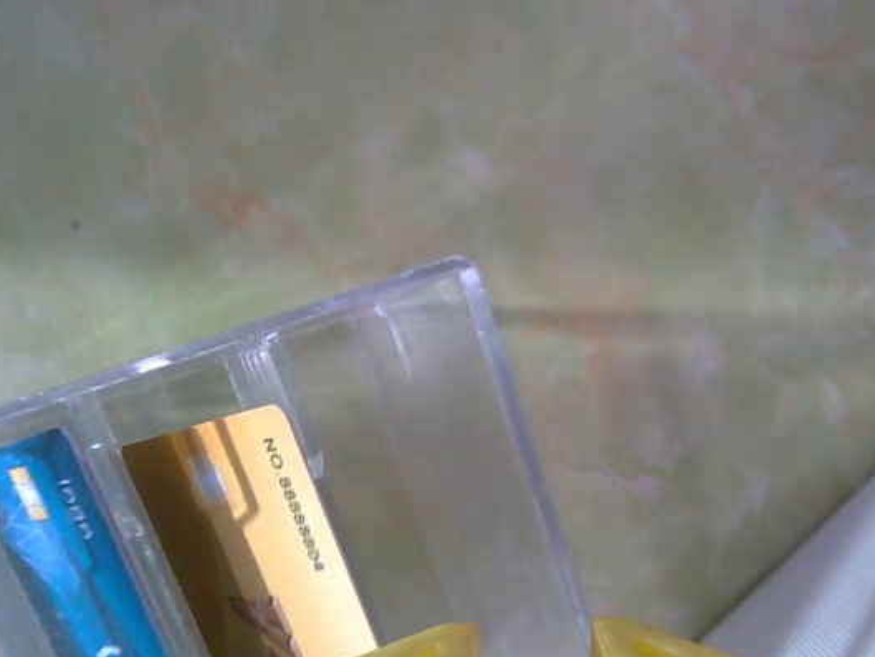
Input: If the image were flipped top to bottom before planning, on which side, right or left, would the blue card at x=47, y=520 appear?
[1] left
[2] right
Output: 1
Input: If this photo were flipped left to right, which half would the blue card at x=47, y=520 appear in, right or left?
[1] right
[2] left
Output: 1
